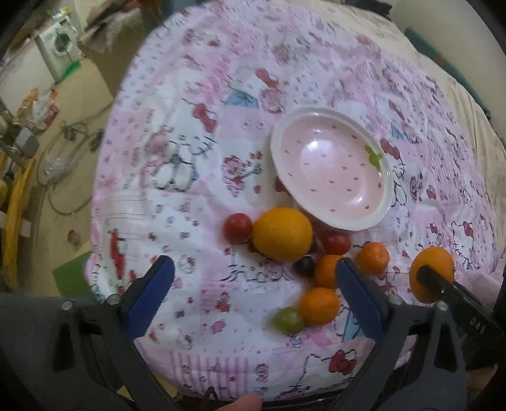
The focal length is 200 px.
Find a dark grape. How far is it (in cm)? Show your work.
Position in the image: (303, 265)
Edges: (297, 274), (315, 262)
Size in the image = √((315 - 297)² + (274 - 262)²) = 22 px
Actual size ≈ 2.3 cm
Depth = focal length × actual size / size in the image = 200 × 2.3 / 22 = 20.9 cm
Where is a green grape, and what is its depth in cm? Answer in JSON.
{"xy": [287, 320], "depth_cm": 16.6}
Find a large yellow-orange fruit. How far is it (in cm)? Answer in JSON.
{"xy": [282, 233], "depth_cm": 17.7}
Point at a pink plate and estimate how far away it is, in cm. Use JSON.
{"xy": [332, 167], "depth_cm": 26.6}
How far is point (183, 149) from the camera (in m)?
0.21
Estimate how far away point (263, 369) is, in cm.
14.9
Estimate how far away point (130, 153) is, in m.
0.23
